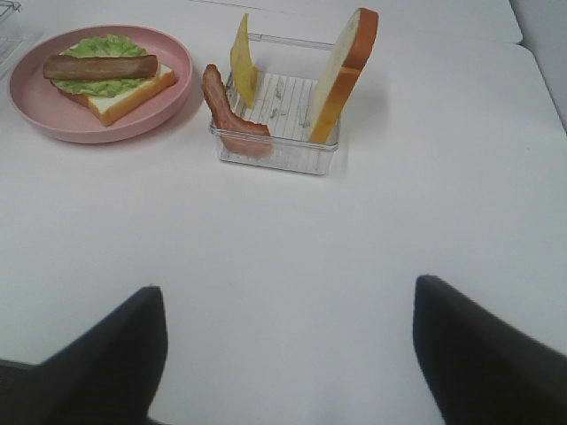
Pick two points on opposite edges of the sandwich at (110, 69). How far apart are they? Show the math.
Real size ≈ 11.1 cm
Endpoints: (68, 98), (144, 48)
Size in pixels = √((144 − 68)² + (98 − 48)²) = 91 px
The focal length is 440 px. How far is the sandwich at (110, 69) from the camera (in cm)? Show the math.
Distance = focal length × real size ÷ size in pixels = 440 × 11.1 ÷ 91 = 53.7 cm
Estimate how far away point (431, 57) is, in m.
0.634
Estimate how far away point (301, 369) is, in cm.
34.2
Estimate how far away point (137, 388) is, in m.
0.098
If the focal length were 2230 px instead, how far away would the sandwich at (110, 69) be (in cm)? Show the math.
Distance = focal length × real size ÷ size in pixels = 2230 × 11.1 ÷ 91 = 272.0 cm
